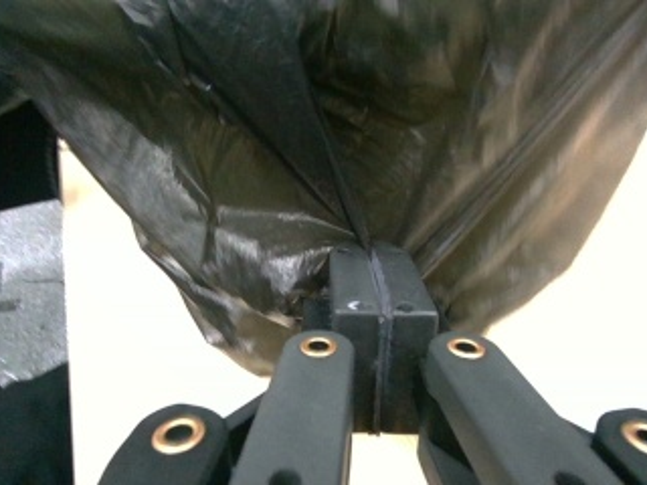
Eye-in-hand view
The vector from point (288,382) to the bag at (348,122) has a length of 65 millimetres.
Seen from the camera, point (284,231) lies at a depth of 120 millimetres.
The camera's distance to point (55,255) comes out to 1359 millimetres.
The camera's distance to point (599,356) is greater than its distance to the bag at (348,122) by 120 millimetres.
Relative to the camera, point (593,261) sits at a depth of 271 millimetres.
From where the picture was taken, point (27,401) is about 355 millimetres away.
The nearer to the camera, of point (288,382) and point (223,366), is point (288,382).
In the real scene, point (223,366) and point (55,255) are separated by 1361 millimetres, point to point.
